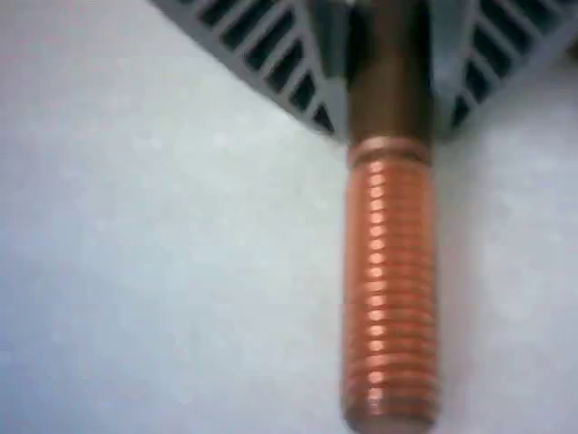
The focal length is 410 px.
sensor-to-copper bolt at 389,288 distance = 0.085 m.
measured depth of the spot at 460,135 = 0.118 m.
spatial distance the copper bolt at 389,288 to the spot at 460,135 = 0.058 m.
